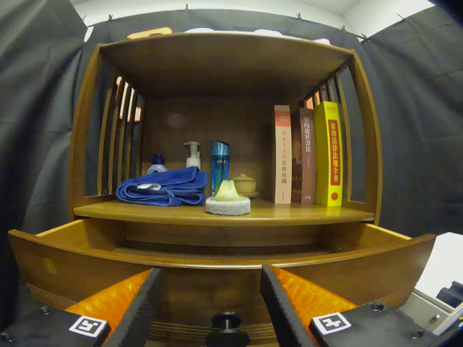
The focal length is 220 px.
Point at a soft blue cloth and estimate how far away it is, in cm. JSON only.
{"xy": [184, 182], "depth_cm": 51.6}
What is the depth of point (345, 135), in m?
0.46
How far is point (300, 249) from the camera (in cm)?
53.6
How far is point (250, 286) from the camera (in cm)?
16.2
